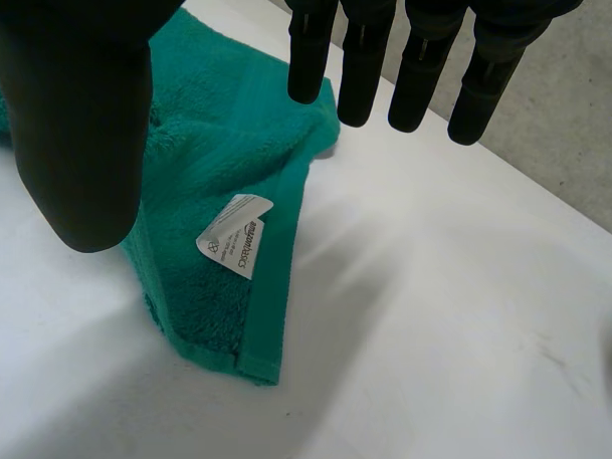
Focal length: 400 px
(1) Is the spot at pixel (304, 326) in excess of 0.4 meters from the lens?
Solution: no
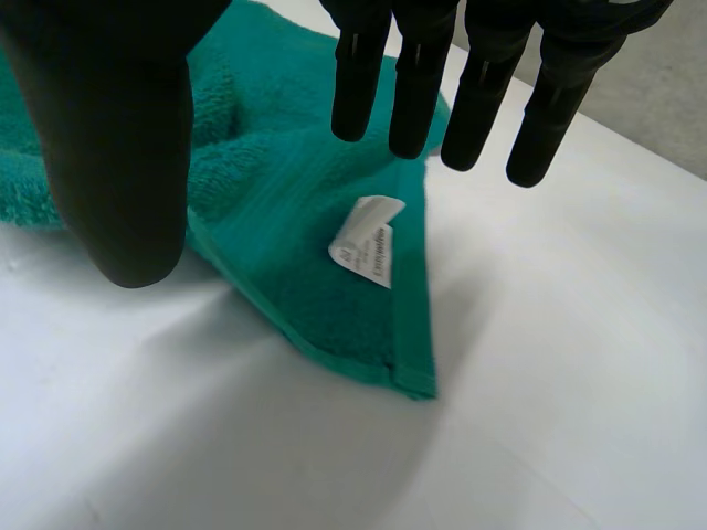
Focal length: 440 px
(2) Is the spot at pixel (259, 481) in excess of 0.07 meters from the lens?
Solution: yes
